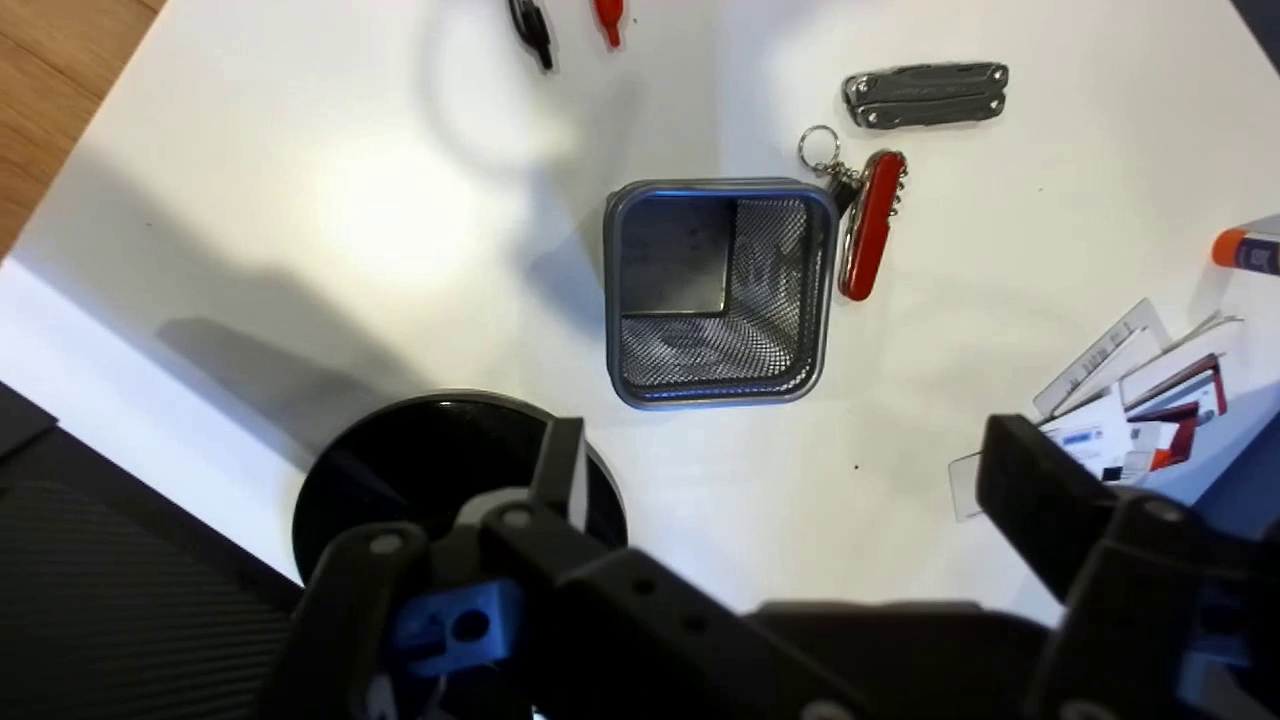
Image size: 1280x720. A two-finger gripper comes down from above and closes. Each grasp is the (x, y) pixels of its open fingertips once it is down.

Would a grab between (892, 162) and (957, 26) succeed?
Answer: No

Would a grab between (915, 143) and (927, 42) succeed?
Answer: Yes

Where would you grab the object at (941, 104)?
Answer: [[917, 143], [925, 42]]

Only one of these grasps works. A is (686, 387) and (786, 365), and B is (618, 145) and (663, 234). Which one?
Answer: B

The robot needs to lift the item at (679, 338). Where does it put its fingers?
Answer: [[577, 318], [635, 306]]

